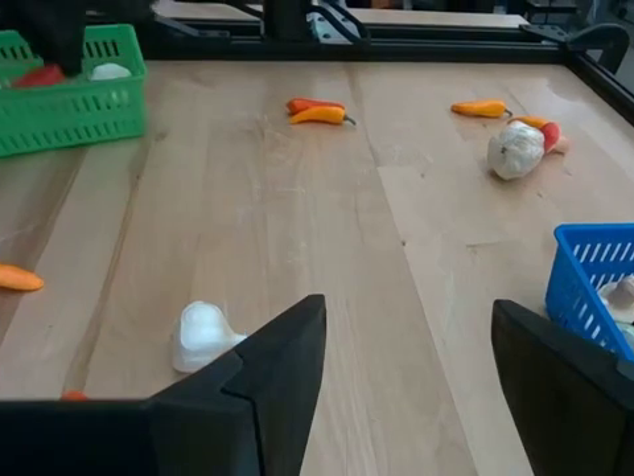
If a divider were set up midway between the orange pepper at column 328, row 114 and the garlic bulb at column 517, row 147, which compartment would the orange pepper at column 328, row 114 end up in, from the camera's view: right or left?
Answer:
left
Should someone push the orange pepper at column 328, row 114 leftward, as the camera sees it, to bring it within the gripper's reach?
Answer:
no
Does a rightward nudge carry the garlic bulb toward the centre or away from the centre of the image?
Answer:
away from the centre
